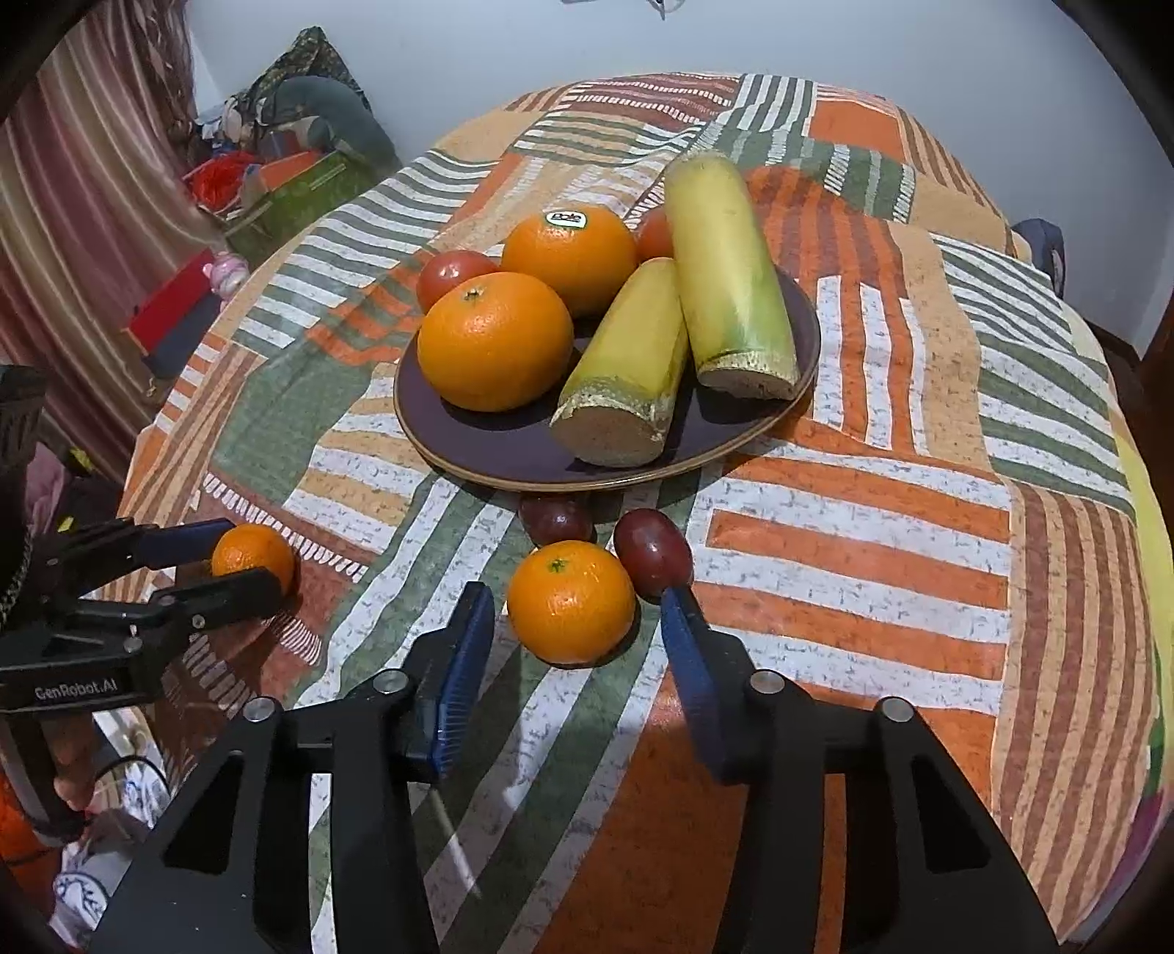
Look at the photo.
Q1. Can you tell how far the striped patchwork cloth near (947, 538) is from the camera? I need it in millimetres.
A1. About 112 millimetres.

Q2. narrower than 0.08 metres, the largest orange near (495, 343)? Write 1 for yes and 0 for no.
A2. 1

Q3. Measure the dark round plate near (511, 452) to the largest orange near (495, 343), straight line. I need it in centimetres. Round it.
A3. About 4 centimetres.

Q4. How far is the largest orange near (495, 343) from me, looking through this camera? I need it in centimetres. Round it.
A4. About 15 centimetres.

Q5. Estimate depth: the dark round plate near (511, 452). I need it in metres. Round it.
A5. About 0.16 metres.

